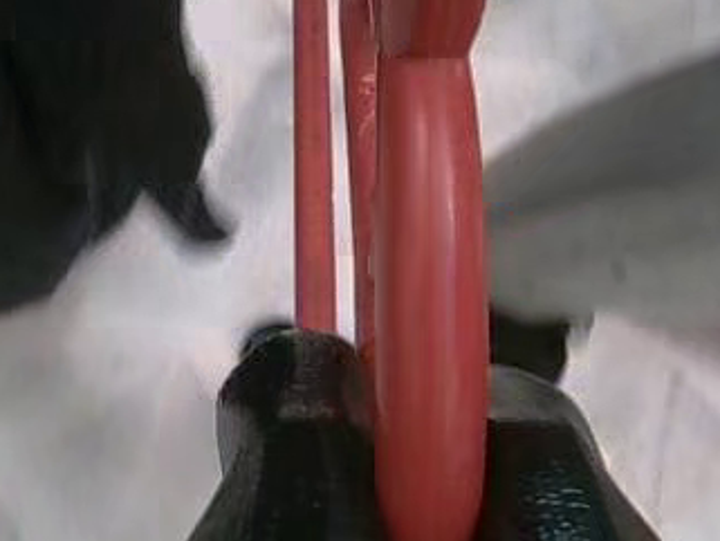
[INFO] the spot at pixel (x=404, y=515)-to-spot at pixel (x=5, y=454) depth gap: 606 mm
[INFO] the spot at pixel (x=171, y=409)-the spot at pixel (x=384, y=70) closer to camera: the spot at pixel (x=384, y=70)
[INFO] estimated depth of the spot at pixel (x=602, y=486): 67 mm
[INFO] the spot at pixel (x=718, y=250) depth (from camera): 290 mm
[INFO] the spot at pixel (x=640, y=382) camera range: 930 mm
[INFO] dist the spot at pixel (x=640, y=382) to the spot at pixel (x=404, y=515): 914 mm
